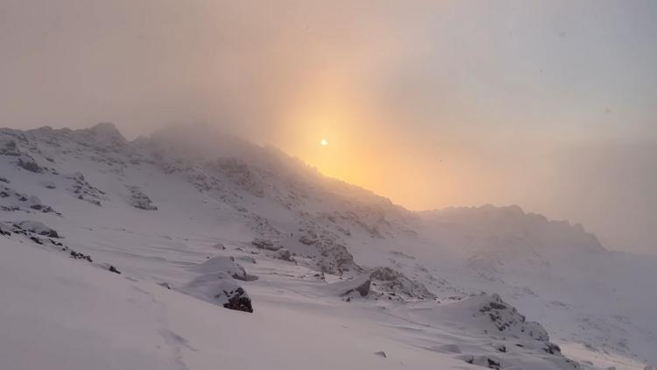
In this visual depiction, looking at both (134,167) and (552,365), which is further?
(134,167)

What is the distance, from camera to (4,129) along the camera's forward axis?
134ft

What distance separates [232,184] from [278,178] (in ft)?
33.2

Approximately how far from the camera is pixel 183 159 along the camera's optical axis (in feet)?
179

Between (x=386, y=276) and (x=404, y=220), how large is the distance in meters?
45.4

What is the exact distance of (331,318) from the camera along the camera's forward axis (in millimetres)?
12227

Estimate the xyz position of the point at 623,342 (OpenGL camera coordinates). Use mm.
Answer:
(25310, -13501, -36906)

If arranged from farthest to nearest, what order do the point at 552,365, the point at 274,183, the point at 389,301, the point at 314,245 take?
the point at 274,183 > the point at 314,245 > the point at 389,301 > the point at 552,365

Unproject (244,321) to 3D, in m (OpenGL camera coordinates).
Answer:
(-1.52, -2.47, -7.80)

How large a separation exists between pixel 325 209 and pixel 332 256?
29.4 metres

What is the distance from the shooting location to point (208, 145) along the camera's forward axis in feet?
217

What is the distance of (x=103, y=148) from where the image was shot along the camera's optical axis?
50.6 meters

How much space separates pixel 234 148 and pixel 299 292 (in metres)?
54.5

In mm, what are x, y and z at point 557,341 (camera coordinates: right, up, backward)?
(13049, -8907, -24484)

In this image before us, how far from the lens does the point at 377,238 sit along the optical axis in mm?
54812

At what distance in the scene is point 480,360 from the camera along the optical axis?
10.7m

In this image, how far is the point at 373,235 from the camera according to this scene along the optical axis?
55.2 metres

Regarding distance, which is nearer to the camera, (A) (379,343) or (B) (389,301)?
(A) (379,343)

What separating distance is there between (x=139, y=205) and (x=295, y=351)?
33.6 meters

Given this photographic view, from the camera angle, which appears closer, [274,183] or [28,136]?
[28,136]

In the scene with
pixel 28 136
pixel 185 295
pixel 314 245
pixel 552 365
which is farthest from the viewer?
pixel 28 136

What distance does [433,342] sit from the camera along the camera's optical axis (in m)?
11.9

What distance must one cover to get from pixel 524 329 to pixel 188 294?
1224 cm
